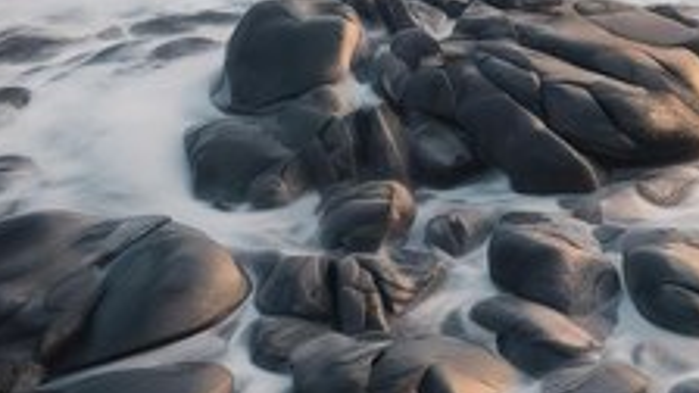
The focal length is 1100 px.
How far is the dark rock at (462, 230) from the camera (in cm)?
540.6
